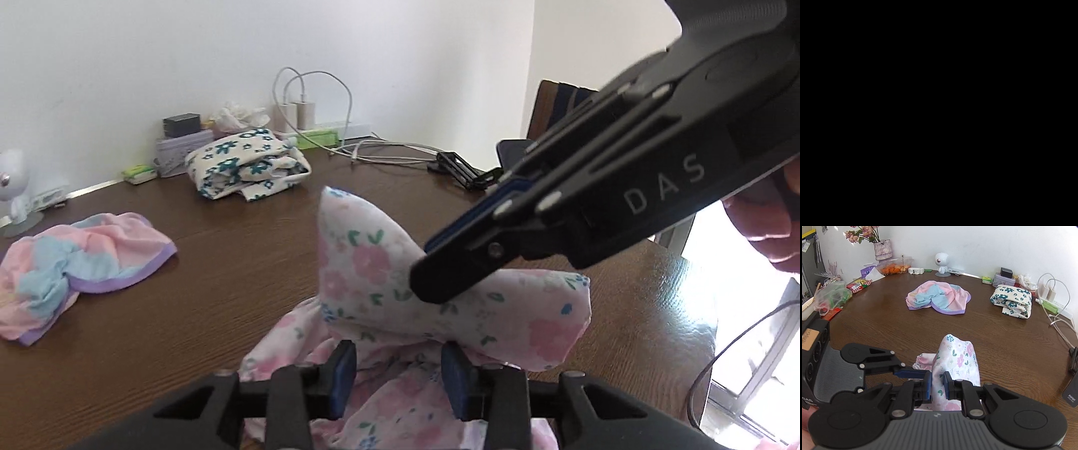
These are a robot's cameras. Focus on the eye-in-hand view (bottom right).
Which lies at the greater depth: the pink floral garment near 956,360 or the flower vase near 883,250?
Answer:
The flower vase is the farther one.
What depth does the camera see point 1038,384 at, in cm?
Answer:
23.2 centimetres or so.
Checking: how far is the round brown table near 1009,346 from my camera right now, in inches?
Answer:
I'd say 12.5 inches.
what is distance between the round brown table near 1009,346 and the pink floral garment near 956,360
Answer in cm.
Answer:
About 22.8 centimetres, straight-line.
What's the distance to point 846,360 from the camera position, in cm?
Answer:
Estimated at 15.0 centimetres.
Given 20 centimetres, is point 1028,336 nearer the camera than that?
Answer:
no
